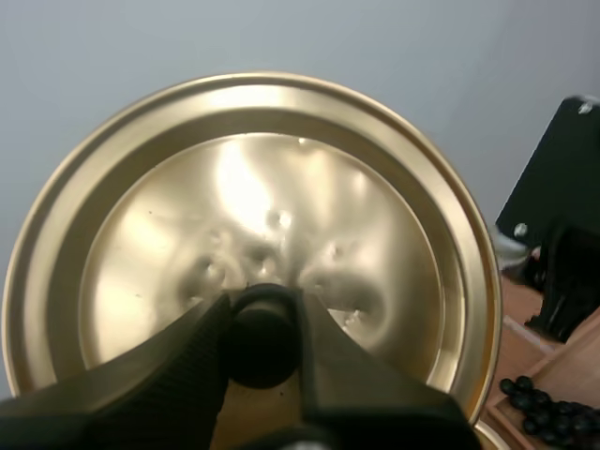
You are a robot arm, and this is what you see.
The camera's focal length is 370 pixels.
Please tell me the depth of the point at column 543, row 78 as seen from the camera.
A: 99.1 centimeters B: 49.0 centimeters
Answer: B
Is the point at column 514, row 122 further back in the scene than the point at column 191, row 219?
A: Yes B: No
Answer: A
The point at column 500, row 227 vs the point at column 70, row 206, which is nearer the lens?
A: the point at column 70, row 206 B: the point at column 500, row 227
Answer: A
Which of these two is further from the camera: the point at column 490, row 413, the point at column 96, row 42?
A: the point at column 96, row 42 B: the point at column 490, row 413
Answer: B
